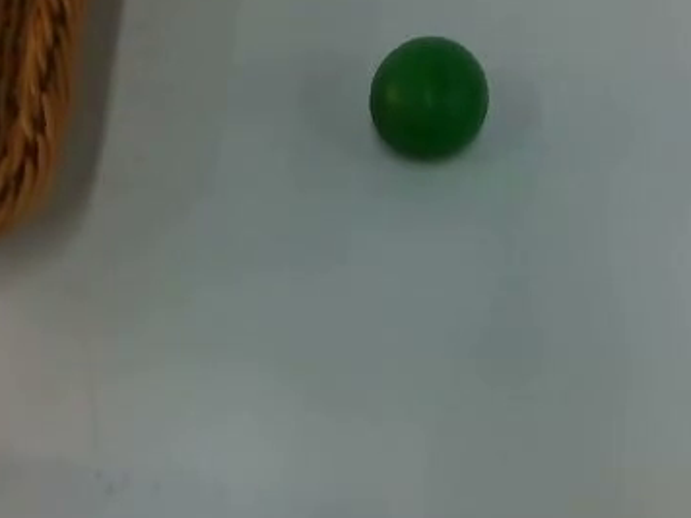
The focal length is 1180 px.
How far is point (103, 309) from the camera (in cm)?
43.6
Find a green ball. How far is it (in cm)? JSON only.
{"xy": [427, 96], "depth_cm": 42.5}
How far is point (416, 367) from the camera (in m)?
0.42
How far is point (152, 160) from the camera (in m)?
0.46
